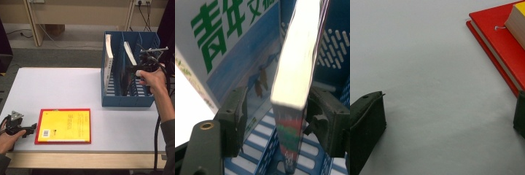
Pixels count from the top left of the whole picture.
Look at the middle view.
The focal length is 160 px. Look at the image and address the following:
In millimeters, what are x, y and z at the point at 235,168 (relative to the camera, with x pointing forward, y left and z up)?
(287, 48, -147)

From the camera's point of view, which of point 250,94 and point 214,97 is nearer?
point 214,97

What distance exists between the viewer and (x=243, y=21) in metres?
0.187

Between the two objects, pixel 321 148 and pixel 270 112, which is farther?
pixel 270 112

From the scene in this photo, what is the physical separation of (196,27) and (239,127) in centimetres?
9.5

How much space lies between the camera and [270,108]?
34.2 cm

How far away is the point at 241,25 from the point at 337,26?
0.157 m

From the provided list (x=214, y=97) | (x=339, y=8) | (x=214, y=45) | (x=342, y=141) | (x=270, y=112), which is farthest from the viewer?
(x=270, y=112)

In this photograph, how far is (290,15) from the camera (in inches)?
10.61

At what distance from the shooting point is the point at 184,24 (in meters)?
0.118

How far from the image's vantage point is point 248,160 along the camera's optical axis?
0.953ft

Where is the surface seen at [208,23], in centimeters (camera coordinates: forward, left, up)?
(13.9, 4.8, 5.6)

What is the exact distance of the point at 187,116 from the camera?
363 millimetres

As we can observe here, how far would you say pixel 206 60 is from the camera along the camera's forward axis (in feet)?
0.493

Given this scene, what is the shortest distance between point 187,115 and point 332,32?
34.5 cm

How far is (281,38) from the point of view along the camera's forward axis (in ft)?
0.981

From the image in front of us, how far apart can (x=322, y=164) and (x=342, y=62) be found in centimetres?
18.5
